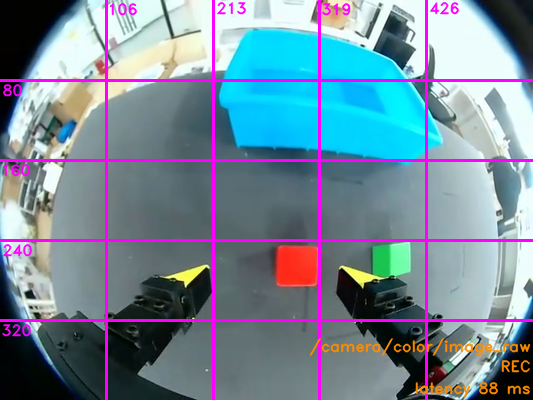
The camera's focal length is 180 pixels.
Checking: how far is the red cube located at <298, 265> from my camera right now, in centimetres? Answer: approx. 12.0 cm
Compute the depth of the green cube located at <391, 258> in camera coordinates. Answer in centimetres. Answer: approx. 12.5 cm
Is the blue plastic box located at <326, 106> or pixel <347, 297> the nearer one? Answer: pixel <347, 297>
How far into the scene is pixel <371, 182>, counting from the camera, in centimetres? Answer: approx. 17.3 cm
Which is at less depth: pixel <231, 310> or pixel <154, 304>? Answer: pixel <154, 304>
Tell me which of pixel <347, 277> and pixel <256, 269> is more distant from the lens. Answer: pixel <256, 269>
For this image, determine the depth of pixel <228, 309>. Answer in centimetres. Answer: approx. 13.2 cm
